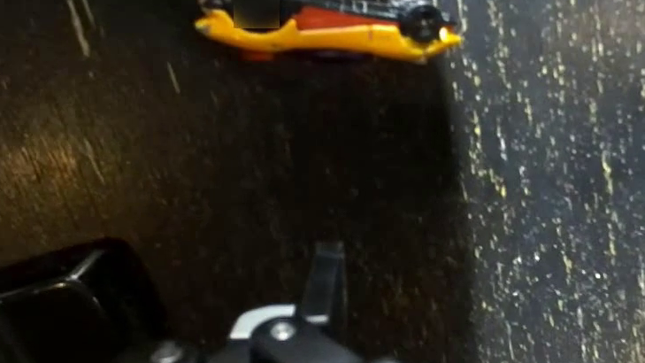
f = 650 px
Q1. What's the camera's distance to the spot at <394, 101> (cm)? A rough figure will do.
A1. ~21 centimetres

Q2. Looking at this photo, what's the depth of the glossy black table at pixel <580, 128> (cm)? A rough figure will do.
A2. ~21 centimetres

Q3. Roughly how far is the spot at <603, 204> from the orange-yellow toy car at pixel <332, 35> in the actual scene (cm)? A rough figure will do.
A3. ~12 centimetres

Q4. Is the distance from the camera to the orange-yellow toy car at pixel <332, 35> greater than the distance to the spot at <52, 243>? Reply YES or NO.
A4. NO

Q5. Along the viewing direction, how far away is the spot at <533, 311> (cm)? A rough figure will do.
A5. ~23 centimetres

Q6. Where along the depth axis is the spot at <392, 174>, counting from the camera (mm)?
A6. ~219 millimetres

